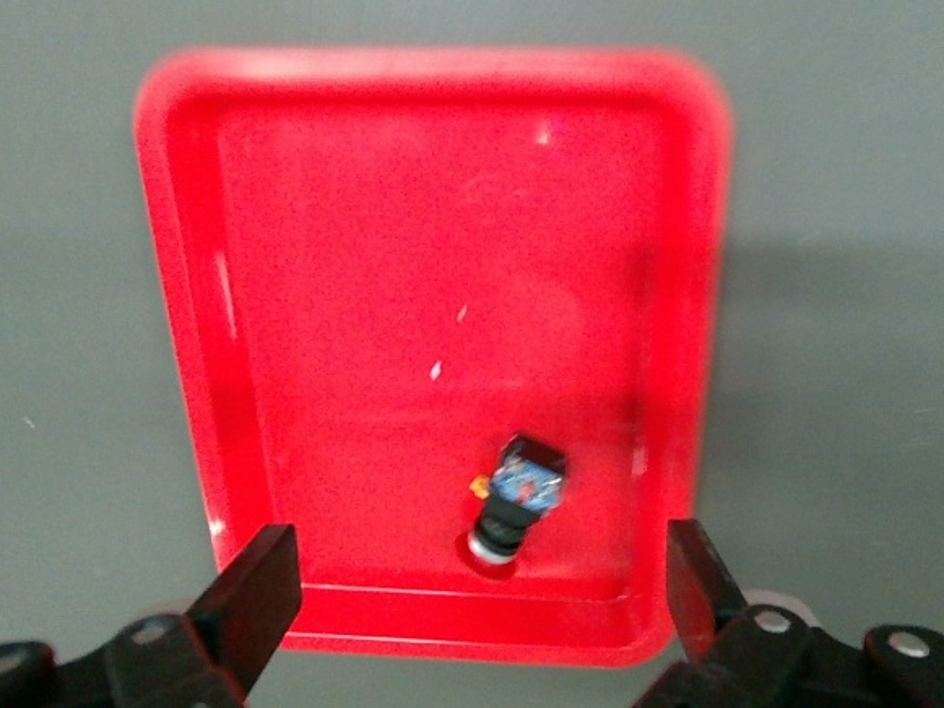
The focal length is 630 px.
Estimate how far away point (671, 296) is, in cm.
30.7
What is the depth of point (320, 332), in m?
0.34
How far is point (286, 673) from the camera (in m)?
0.42
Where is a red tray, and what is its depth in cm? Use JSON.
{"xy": [431, 254], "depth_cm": 31.6}
